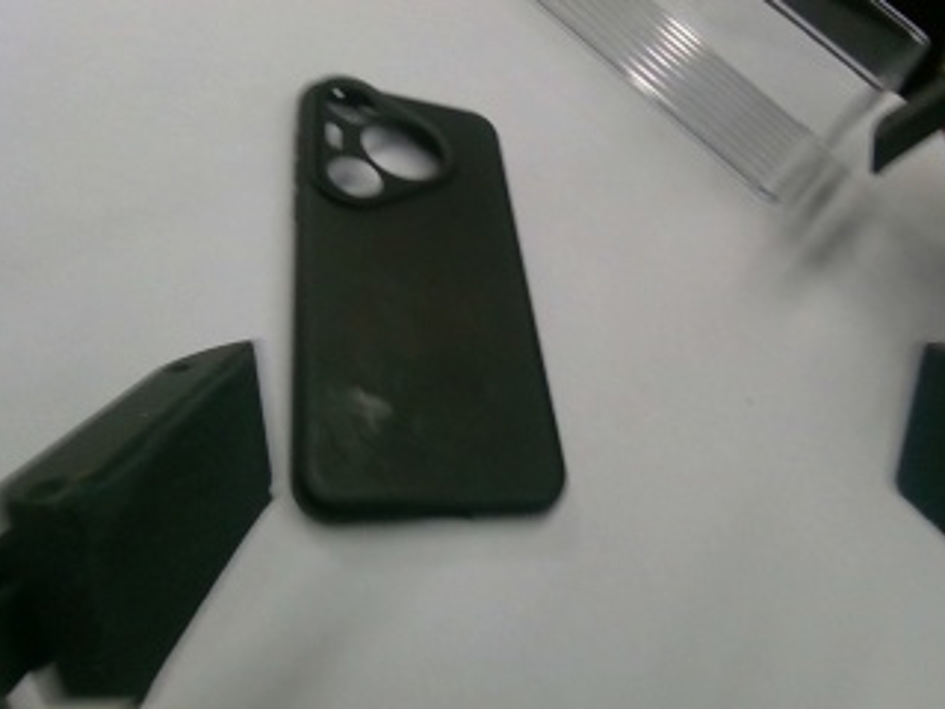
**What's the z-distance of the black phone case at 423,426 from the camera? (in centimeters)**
18.0

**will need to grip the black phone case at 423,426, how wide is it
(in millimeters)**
73

